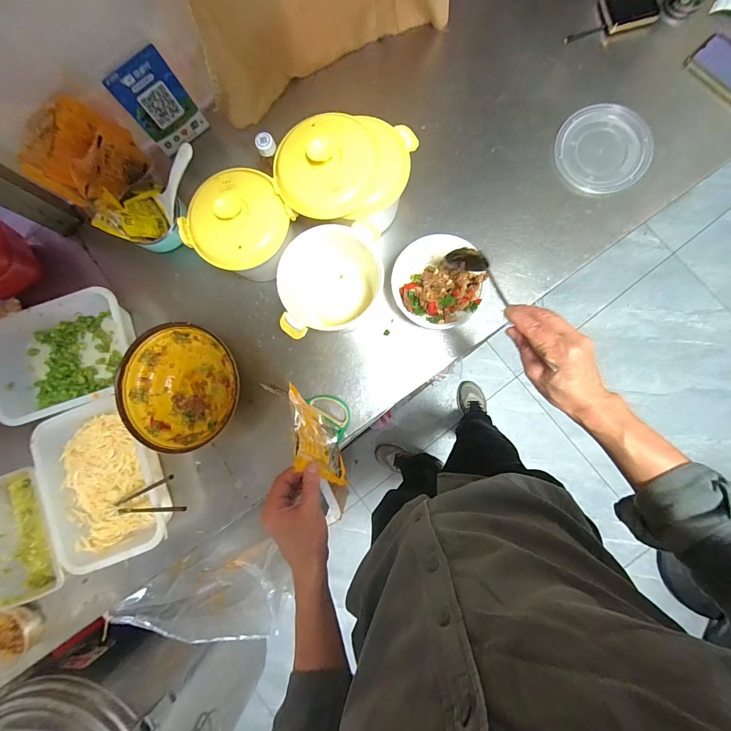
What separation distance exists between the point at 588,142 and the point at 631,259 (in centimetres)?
99.1

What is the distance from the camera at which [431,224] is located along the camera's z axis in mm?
652

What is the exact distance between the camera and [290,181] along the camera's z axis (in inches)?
20.59

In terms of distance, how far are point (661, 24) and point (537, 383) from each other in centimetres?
86.0

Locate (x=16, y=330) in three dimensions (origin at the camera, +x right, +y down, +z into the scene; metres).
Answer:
(-0.705, -0.071, 0.674)

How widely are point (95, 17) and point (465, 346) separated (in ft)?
2.737

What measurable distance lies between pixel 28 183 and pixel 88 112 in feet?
0.589

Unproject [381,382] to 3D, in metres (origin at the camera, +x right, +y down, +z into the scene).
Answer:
(0.032, 0.034, 0.644)

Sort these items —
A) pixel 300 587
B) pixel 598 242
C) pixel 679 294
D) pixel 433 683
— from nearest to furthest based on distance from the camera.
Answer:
1. pixel 433 683
2. pixel 300 587
3. pixel 598 242
4. pixel 679 294

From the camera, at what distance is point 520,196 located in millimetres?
648

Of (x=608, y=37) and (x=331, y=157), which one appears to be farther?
(x=608, y=37)

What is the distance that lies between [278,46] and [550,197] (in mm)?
607

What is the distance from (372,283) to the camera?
654mm

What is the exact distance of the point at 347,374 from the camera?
0.646m

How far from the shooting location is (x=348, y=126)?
0.520 metres

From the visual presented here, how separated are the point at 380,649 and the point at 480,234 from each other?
2.103ft

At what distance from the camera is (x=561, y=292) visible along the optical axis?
1.380 metres

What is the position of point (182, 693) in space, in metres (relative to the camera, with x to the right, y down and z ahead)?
(-0.411, 0.735, 0.748)

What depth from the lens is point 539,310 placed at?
39.0cm

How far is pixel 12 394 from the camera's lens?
26.61 inches

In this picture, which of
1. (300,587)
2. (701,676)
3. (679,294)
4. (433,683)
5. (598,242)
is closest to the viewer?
(701,676)

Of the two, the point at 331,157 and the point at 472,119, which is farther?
the point at 472,119

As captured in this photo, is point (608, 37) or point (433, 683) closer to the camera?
point (433, 683)
